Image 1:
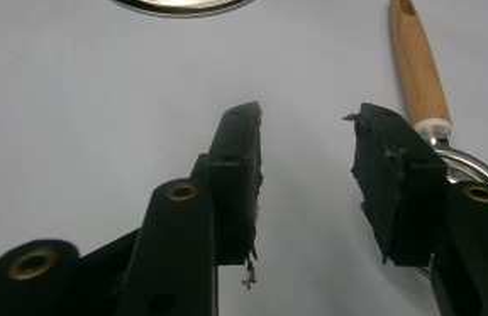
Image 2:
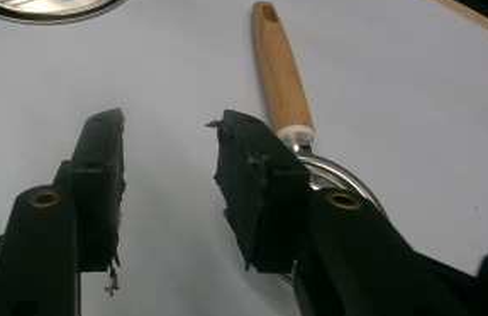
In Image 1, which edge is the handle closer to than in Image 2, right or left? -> Right.
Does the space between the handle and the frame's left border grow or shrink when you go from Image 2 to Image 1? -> Grow.
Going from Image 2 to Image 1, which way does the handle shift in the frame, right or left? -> Right.
